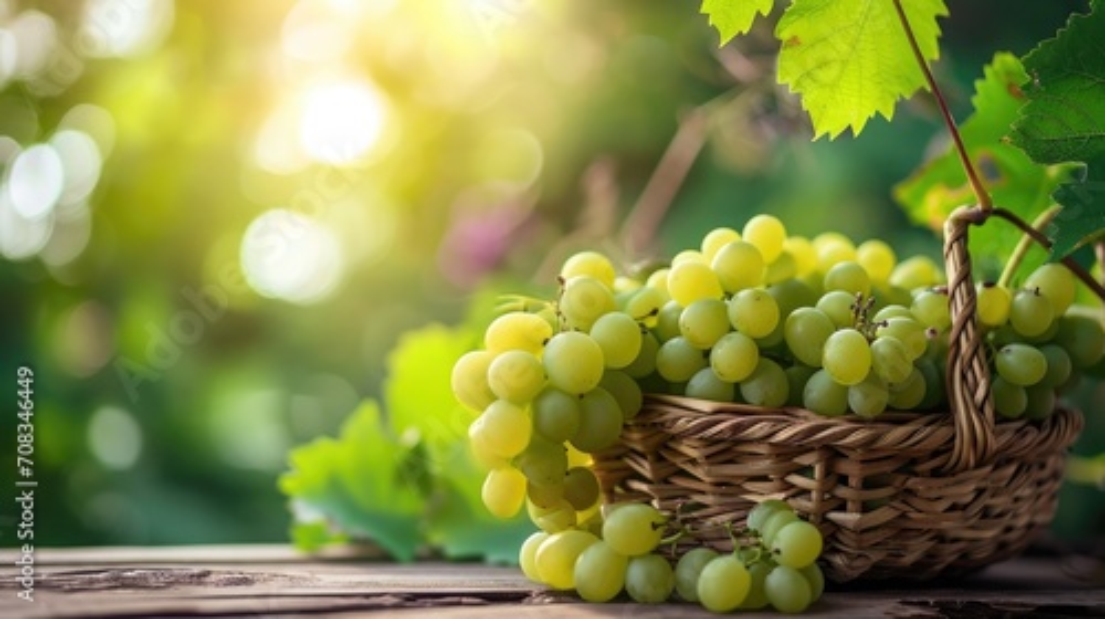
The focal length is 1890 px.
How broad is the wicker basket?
roughly 153 millimetres
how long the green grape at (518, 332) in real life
roughly 22 millimetres
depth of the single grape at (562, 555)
roughly 625 millimetres
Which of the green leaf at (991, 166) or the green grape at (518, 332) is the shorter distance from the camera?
the green grape
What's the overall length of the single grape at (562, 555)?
roughly 21 millimetres
